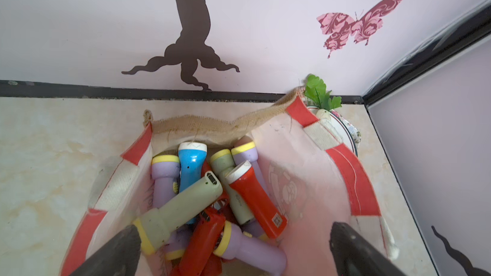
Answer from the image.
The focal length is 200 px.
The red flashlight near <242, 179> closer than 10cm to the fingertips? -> no
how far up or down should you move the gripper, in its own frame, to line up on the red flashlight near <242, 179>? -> down by 12.8cm
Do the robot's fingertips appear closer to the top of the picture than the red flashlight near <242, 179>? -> no
